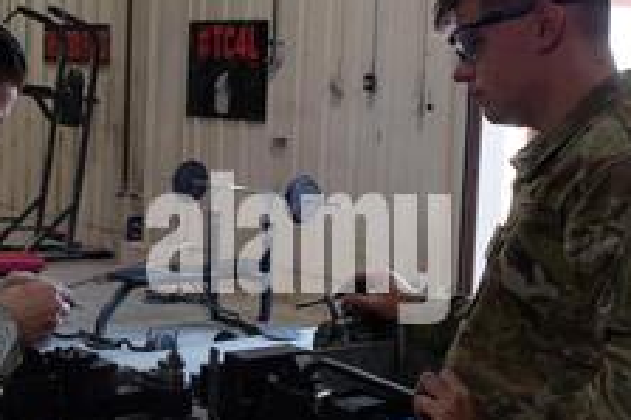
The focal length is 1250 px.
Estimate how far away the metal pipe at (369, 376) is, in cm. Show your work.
Endpoints: (313, 357), (413, 396)
Physical size ≈ 14.8 cm
Size in pixels = sqrt((413 - 313)^2 + (396 - 357)^2) = 107 px
Distance from the camera = focal length * physical size / size in pixels = 1250 * 14.8 / 107 = 172.9 cm
